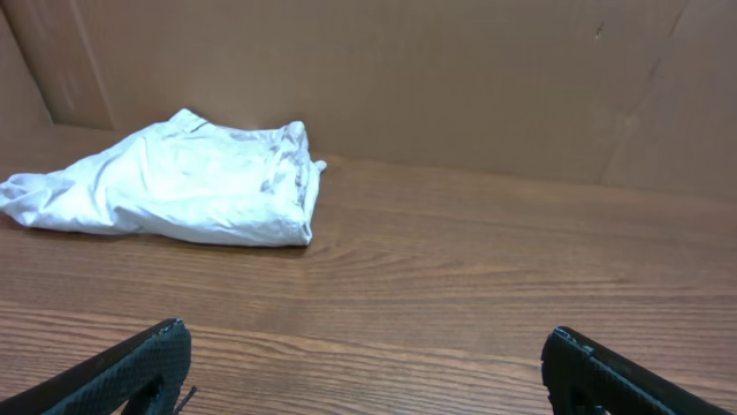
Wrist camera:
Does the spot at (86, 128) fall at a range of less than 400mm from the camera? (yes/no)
no

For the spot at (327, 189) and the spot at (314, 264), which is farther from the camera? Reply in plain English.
Between the spot at (314, 264) and the spot at (327, 189), the one that lies farther from the camera is the spot at (327, 189).

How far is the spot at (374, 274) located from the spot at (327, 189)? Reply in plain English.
The spot at (374, 274) and the spot at (327, 189) are 184mm apart.

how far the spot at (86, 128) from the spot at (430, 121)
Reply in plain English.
Going straight from the spot at (86, 128) to the spot at (430, 121) covers 566mm.

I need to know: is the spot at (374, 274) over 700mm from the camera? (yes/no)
no

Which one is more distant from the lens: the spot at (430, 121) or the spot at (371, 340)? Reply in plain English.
Between the spot at (430, 121) and the spot at (371, 340), the more distant from the lens is the spot at (430, 121).

